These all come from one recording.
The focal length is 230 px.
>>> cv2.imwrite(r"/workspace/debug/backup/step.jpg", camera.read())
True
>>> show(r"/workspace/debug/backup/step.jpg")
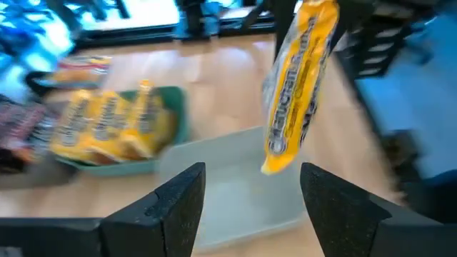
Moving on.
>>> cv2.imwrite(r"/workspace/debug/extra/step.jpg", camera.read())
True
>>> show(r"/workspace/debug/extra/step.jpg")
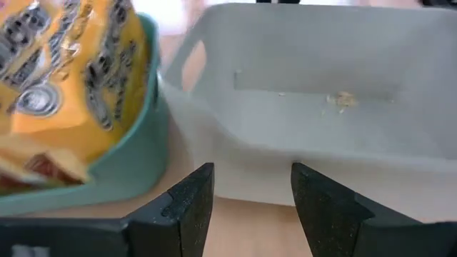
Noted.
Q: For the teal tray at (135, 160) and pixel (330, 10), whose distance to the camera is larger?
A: pixel (330, 10)
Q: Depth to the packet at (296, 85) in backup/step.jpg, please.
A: 17.3 cm
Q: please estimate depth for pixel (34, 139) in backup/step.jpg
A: 37.3 cm
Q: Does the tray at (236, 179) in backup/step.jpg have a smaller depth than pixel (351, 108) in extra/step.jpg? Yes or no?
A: no
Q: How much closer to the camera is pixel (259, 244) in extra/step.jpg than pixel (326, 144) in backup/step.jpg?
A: 25.1 cm
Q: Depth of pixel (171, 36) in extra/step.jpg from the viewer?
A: 30.9 cm
